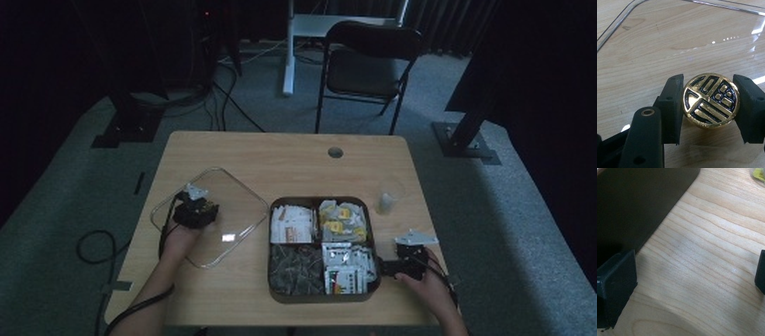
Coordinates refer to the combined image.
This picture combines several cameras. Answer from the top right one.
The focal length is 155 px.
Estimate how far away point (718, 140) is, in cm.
10.7
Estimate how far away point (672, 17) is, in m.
0.168
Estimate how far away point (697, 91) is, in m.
0.090
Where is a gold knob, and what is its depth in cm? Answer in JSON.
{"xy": [711, 101], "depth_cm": 8.7}
